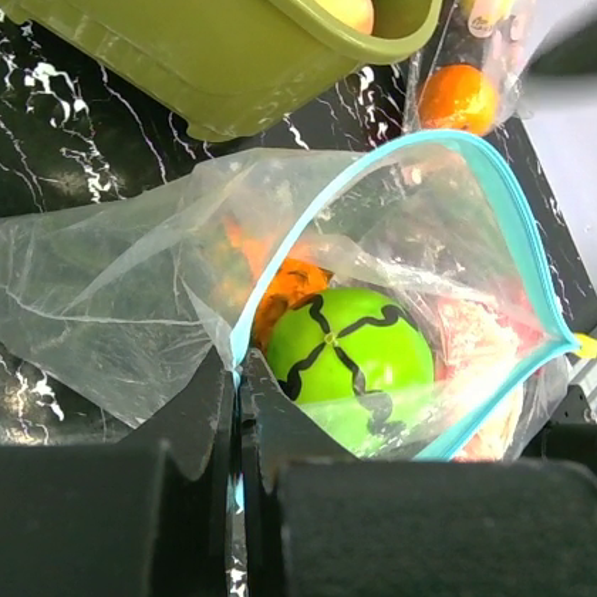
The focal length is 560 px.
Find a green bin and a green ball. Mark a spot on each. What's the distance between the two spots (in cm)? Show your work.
Green bin: pixel (198, 22), depth ≈ 29.9 cm
Green ball: pixel (344, 351), depth ≈ 24.2 cm
Offset across the image ≈ 18.5 cm
Depth offset = 29.9 − 24.2 = 5.7 cm
Straight-line distance = √(offset across the image² + depth offset²) = √(18.5² + 5.7²) = 19.4 cm
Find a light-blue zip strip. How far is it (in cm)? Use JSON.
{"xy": [502, 189], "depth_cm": 19.1}
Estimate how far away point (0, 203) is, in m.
0.33
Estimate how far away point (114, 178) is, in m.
0.38
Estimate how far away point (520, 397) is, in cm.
45.4
